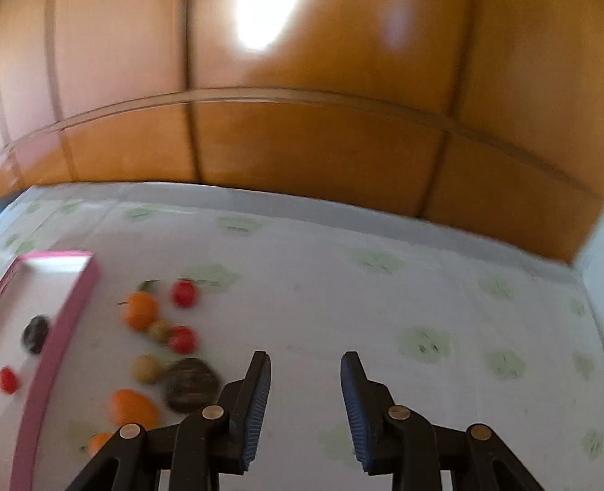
- What distance is there between the spot at pixel x=415, y=159 and the fruits near x=188, y=383? (Unit: centimetres)
= 40
- What distance is there between the spot at pixel x=277, y=125 and the spot at pixel x=490, y=404? (Unit: centimetres)
= 44
- What distance is there between the spot at pixel x=355, y=109 and the spot at pixel x=473, y=125? (Unit: centimetres)
= 17
- What distance is there between the spot at pixel x=414, y=69 and the spot at pixel x=518, y=186? (Unit: centimetres)
= 24
- The fruits near x=188, y=383 — depth? (Unit: centimetres)
= 18
- Would the spot at pixel x=415, y=159 be farther from the viewpoint than the spot at pixel x=414, y=69? (yes/no)
= yes
- Tell me how far into the scene the spot at pixel x=277, y=125 sits, measured from the camera. (Unit: centimetres)
= 39
- what is distance of the spot at pixel x=355, y=109 to the camera
(Unit: centimetres)
= 35
